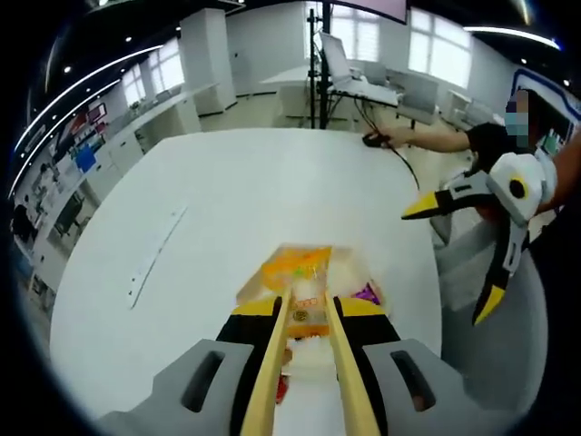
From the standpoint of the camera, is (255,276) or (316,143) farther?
(316,143)

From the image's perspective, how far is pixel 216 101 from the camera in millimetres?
3159

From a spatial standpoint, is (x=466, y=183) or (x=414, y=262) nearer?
(x=466, y=183)

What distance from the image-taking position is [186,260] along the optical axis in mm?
326

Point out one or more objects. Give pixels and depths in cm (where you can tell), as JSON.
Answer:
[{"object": "thin white strip", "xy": [154, 254], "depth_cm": 33.3}, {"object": "yellow-orange snack packet", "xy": [296, 266]}]

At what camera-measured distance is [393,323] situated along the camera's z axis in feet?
0.780

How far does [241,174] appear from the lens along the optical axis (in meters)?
0.499

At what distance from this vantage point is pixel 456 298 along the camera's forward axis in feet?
0.784

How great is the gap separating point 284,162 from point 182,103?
2694 mm

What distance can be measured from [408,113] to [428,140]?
6.089ft

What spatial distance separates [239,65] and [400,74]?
11.777 ft

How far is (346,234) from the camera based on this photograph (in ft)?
1.166

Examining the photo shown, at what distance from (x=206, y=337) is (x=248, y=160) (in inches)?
18.88

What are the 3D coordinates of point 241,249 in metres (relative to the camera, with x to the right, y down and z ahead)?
(-0.119, 0.063, 0.343)

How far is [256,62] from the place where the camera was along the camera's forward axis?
10.617 feet

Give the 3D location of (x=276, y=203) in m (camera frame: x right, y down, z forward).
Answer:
(-0.061, -0.026, 0.417)

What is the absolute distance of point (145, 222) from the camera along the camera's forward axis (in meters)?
0.400

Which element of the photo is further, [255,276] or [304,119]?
[304,119]
